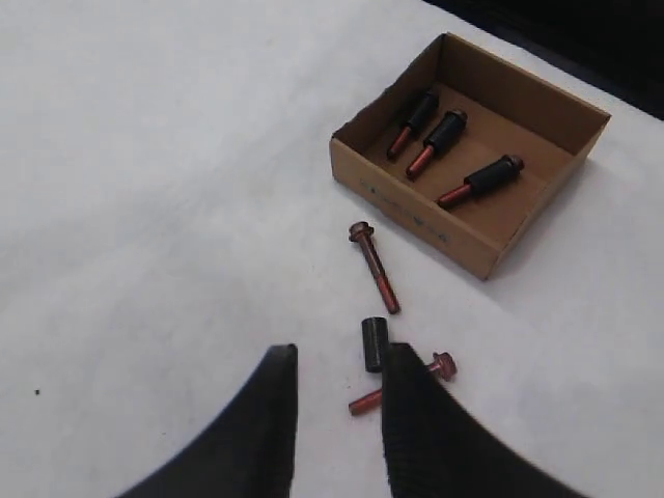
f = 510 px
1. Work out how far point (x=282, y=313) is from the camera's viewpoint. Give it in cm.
36.2 cm
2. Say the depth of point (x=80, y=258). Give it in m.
0.392 m
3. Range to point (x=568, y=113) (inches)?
15.2 in
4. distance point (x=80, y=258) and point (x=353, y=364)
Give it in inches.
8.9 in
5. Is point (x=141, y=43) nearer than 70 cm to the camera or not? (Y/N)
Y
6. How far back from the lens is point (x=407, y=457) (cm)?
8.1 cm
